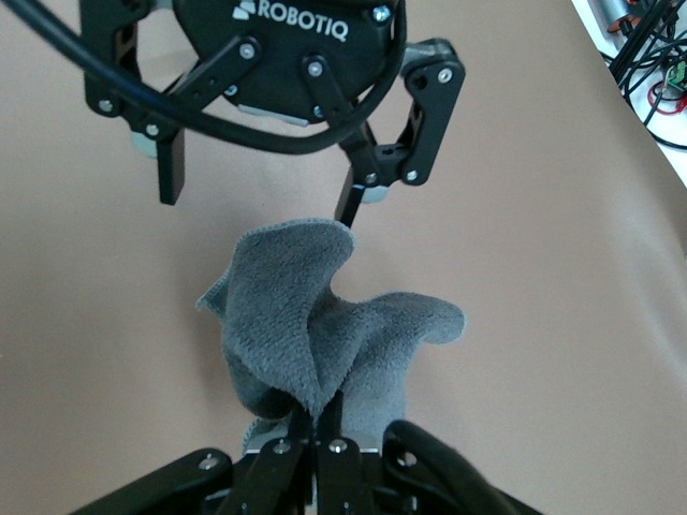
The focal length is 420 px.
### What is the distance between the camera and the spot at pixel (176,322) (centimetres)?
40.5 centimetres from the camera.

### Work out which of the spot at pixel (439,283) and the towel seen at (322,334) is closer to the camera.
Closer: the towel seen at (322,334)

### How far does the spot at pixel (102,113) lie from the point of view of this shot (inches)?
It's roughly 7.0 inches from the lens.

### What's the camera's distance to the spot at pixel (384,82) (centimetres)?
That's 16.7 centimetres.

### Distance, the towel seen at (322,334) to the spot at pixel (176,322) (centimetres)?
About 29.9 centimetres, straight-line.

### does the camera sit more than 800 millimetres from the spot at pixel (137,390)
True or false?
false

